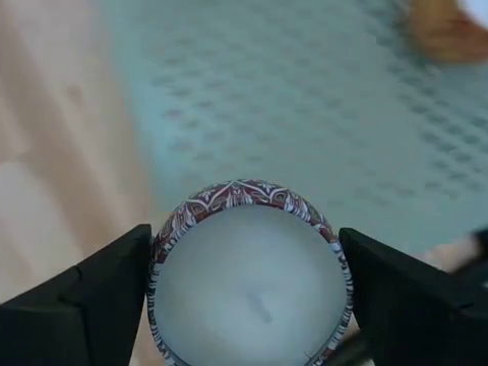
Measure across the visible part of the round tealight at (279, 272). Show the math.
True size ≈ 5.5 cm
Opposite edges: (149, 272), (350, 272)
Size in the image = 350 - 149 = 201 px
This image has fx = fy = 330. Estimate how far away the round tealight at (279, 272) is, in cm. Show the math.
Distance from the camera = focal length × true size / size in the image = 330 × 5.5 / 201 = 9.0 cm
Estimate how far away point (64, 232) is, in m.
0.28
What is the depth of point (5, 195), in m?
0.28
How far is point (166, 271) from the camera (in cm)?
8.6
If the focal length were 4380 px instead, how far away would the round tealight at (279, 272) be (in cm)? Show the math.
Distance from the camera = focal length × true size / size in the image = 4380 × 5.5 / 201 = 119.9 cm
